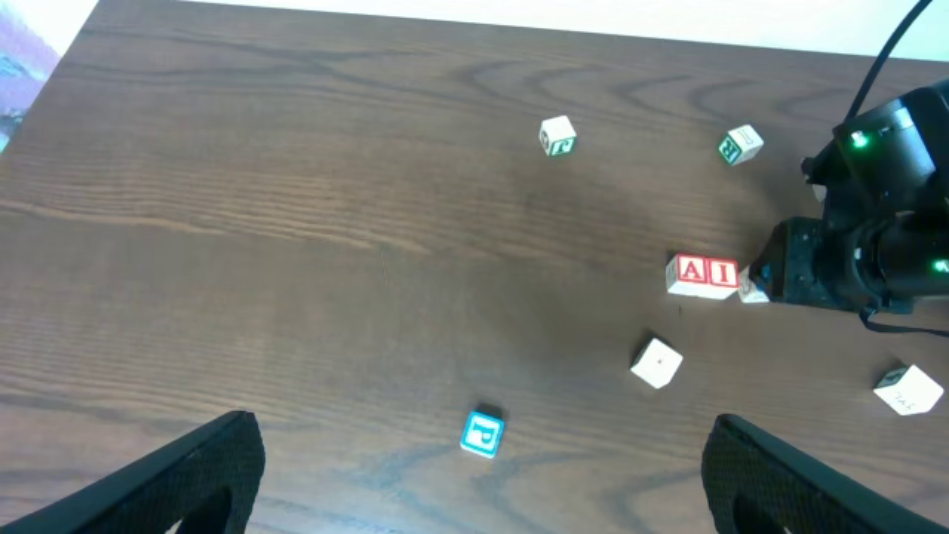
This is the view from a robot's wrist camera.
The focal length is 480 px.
How do the cube at (743, 143) and the white block at (657, 362) compare, which is closer to the camera? The white block
Does the white block at (657, 362) stretch wider than 0.068 m? Reply YES or NO. NO
how far away is the cube at (743, 143) from the white block at (657, 362) ~0.279 m
